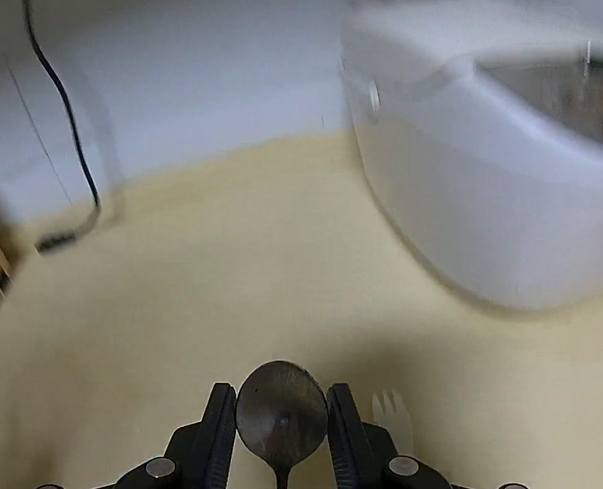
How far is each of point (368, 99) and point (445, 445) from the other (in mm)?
243

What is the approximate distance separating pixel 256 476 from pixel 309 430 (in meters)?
0.128

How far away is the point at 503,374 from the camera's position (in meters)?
0.238

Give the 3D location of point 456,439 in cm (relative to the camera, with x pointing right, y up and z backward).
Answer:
(10.0, -11.9, -20.7)

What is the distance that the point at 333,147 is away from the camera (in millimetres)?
501

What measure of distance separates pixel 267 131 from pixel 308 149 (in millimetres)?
58

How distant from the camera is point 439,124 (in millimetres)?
206

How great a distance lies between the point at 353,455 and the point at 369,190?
39.7 cm

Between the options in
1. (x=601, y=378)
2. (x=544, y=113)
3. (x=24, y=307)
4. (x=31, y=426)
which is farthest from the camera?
(x=24, y=307)

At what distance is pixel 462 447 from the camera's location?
20.2 cm

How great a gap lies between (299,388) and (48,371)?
1.016 ft

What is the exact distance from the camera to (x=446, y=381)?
24.3 cm

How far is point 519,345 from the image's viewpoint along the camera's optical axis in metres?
0.254

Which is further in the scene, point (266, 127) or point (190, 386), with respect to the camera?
point (266, 127)

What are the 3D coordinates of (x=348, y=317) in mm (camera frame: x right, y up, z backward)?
(38, -58, -304)

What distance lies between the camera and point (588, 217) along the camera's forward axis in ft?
0.594

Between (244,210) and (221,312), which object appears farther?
(244,210)

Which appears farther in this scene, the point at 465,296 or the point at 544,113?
the point at 465,296

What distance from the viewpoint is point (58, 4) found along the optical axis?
327 millimetres

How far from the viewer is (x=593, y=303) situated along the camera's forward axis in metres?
0.271

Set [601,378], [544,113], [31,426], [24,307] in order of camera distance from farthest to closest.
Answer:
[24,307], [31,426], [601,378], [544,113]

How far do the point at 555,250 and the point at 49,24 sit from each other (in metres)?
0.547

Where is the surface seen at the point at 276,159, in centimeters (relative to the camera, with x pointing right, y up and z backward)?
(-3.2, 11.3, -50.0)
